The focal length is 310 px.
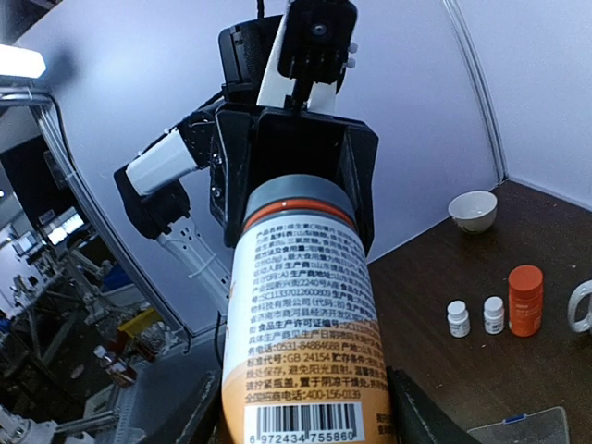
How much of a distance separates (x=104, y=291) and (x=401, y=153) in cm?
99.7

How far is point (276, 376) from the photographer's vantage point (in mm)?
69

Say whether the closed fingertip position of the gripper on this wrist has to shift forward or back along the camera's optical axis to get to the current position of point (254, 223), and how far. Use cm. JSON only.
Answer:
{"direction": "forward", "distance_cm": 2.1}

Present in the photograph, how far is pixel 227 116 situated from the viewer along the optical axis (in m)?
0.163

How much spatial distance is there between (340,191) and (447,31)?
79.2cm

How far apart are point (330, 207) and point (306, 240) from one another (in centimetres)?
2.0

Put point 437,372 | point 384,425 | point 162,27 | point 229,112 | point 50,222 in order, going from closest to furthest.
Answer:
point 384,425 → point 229,112 → point 437,372 → point 162,27 → point 50,222

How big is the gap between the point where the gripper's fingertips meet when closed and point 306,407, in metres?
0.032

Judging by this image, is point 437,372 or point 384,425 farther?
point 437,372

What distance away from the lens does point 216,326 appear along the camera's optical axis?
74.2 centimetres

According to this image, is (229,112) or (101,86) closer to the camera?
(229,112)

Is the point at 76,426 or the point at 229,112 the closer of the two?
the point at 229,112

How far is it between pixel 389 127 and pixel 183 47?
1.645ft

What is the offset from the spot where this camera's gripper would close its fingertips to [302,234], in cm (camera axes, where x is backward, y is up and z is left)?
(-1.0, 5.0, 0.1)

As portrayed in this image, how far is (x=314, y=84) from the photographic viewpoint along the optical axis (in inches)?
6.92

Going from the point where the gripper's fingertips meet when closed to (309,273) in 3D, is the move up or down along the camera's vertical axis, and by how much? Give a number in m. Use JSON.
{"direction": "up", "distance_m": 0.039}

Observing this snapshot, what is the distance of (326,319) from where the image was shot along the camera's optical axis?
0.081 meters

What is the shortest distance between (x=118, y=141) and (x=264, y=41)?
53.4 cm

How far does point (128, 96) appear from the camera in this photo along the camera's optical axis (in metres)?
0.574

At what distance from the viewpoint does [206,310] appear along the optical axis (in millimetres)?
769

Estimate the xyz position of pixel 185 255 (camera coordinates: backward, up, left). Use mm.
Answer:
(-482, -58, 185)

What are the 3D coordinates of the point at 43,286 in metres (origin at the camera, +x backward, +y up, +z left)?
(-2.809, -0.793, 3.067)

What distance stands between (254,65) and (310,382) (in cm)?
23.2

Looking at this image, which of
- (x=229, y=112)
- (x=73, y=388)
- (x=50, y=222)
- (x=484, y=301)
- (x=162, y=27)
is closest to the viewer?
(x=229, y=112)

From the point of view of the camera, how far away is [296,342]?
7.5 centimetres

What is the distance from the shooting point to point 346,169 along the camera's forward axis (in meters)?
0.163

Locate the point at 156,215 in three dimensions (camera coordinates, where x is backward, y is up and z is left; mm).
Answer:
(-456, 7, 224)
